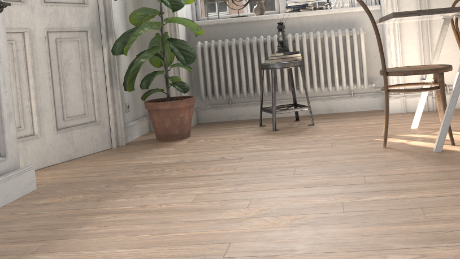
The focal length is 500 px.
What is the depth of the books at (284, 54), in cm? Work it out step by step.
Endpoints: (269, 56), (300, 54)
True size ≈ 26.0 cm
Size in the image = √((300 - 269)² + (56 - 54)²) = 31 px
Distance = focal length · true size / size in the image = 500 · 26.0 / 31 = 419.4 cm
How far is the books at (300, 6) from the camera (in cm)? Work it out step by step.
Endpoints: (285, 6), (312, 6)
True size ≈ 24.8 cm
Size in the image = 312 - 285 = 27 px
Distance = focal length · true size / size in the image = 500 · 24.8 / 27 = 459.3 cm
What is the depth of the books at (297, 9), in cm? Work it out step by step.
Endpoints: (285, 9), (313, 7)
True size ≈ 25.5 cm
Size in the image = √((313 - 285)² + (9 - 7)²) = 28 px
Distance = focal length · true size / size in the image = 500 · 25.5 / 28 = 455.4 cm
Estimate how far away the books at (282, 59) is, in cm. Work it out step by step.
Endpoints: (263, 62), (301, 56)
True size ≈ 31.4 cm
Size in the image = √((301 - 263)² + (62 - 56)²) = 38 px
Distance = focal length · true size / size in the image = 500 · 31.4 / 38 = 413.2 cm
